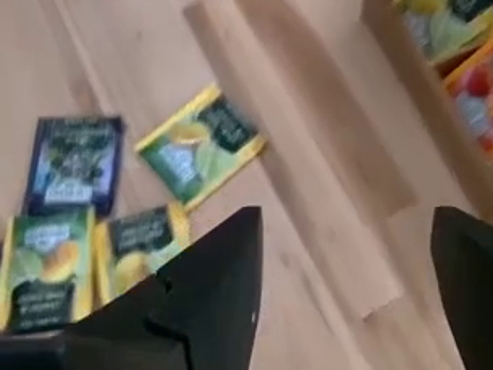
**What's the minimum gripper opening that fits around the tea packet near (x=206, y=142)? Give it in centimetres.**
About 7.4 cm.

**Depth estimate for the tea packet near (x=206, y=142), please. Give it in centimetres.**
About 38.5 cm.

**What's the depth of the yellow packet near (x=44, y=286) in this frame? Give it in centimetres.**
About 34.1 cm.

